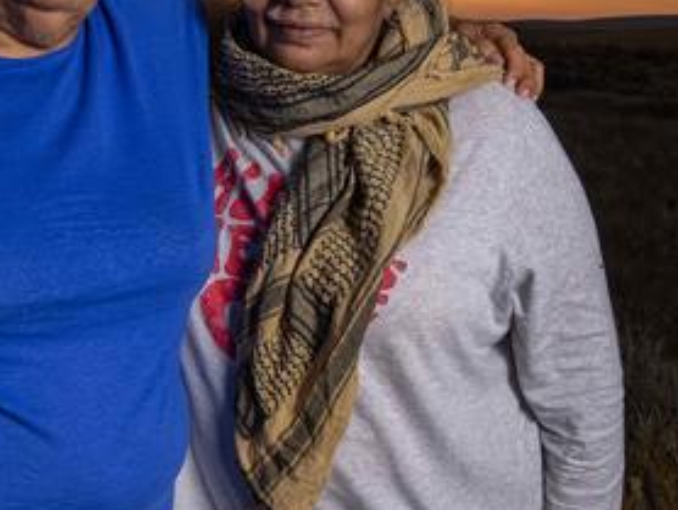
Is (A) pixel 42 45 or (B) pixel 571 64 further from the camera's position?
(B) pixel 571 64

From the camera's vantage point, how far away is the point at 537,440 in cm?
217

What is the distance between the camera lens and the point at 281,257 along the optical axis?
1.94 m

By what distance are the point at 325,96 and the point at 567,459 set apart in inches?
31.0

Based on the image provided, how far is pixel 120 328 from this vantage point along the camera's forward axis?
1722mm

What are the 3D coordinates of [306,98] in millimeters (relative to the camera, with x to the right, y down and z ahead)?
(-56, -261, 1954)

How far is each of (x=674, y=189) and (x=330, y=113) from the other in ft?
45.0

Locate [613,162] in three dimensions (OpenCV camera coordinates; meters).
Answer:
(3.94, -1.36, 17.71)

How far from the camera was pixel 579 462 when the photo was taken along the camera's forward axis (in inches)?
85.1

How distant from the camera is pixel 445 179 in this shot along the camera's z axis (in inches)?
75.6

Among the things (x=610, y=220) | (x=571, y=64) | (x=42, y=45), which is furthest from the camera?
(x=571, y=64)

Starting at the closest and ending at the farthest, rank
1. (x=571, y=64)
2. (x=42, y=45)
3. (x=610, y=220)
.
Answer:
(x=42, y=45), (x=610, y=220), (x=571, y=64)

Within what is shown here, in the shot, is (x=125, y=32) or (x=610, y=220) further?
(x=610, y=220)

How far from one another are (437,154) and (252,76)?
0.34 meters

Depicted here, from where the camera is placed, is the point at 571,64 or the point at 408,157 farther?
the point at 571,64

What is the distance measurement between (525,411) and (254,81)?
2.48 feet

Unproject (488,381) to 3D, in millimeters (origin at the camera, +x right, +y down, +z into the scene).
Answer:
(251, 215, 2047)

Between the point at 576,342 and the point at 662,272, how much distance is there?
8468 millimetres

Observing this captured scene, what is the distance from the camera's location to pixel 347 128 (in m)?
1.97

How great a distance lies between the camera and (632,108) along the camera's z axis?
29983mm

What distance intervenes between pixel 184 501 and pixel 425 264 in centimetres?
66

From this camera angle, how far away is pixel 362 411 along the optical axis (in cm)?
200

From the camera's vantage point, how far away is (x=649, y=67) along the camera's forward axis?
5423 centimetres
